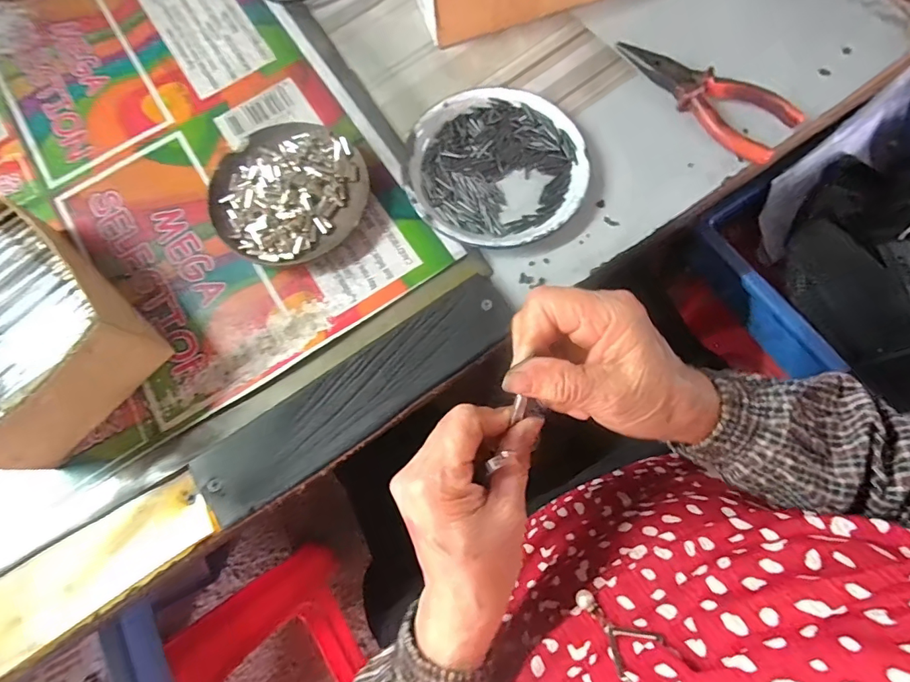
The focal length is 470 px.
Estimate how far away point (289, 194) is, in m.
0.336
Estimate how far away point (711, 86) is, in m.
0.358
